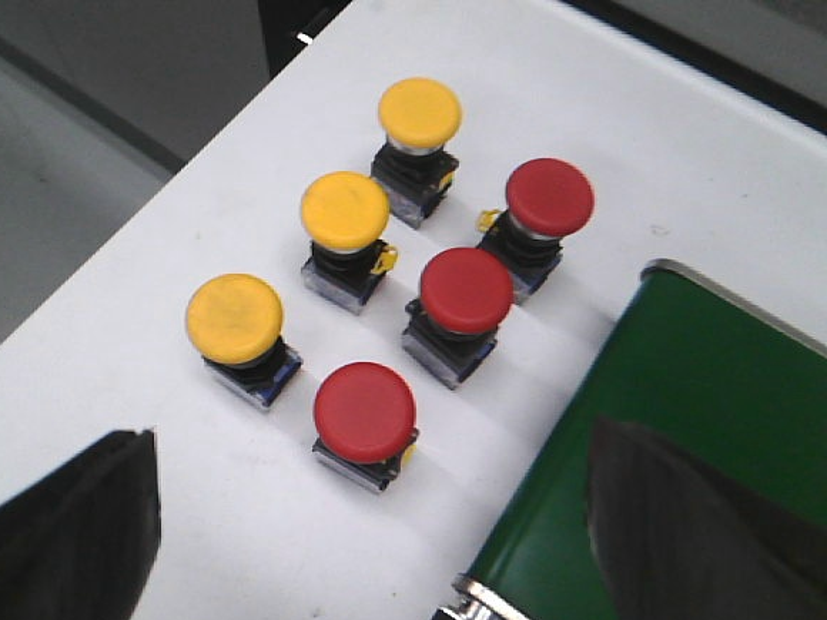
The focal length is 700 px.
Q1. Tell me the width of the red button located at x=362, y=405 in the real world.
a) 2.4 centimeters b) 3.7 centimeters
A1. b

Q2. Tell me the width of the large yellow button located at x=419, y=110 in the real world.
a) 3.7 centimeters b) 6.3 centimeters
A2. a

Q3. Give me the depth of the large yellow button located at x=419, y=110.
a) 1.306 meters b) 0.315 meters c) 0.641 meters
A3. b

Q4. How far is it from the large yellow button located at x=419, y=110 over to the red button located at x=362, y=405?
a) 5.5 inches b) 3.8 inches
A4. a

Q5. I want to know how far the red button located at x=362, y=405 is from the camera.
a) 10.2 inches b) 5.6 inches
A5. a

